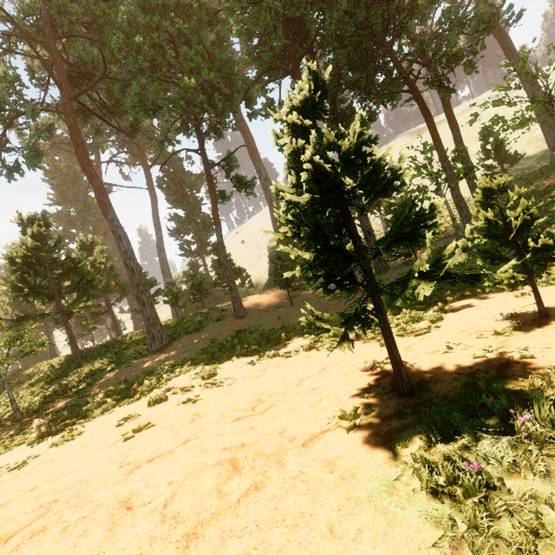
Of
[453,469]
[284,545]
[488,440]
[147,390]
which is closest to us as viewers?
[284,545]

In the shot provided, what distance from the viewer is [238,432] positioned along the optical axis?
17.8 feet

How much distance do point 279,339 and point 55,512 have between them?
9.55m

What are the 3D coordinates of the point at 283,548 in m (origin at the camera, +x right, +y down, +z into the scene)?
(0.06, 2.76, 2.83)

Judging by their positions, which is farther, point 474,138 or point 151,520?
point 474,138

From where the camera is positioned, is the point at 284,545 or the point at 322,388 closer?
the point at 284,545

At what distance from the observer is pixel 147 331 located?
16984mm

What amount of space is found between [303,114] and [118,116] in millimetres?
24659

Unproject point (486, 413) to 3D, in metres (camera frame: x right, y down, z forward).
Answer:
(2.97, 1.93, 3.95)

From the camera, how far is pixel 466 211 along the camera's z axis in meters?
18.1

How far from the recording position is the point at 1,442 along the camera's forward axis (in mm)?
11109

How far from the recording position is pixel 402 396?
512 cm

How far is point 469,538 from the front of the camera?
2371 mm

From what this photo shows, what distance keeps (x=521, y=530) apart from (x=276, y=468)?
2740mm

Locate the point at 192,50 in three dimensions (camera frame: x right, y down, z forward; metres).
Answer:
(-4.76, -12.76, 15.61)

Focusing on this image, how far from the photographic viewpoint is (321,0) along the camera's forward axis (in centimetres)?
1555

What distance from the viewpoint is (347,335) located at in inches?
169

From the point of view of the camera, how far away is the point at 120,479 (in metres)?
4.56

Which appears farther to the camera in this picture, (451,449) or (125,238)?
(125,238)

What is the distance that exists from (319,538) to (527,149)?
4703cm

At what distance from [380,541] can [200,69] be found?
19.5 metres

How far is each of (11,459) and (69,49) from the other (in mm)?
28278

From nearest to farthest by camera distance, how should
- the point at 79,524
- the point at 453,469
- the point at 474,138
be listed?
the point at 453,469
the point at 79,524
the point at 474,138
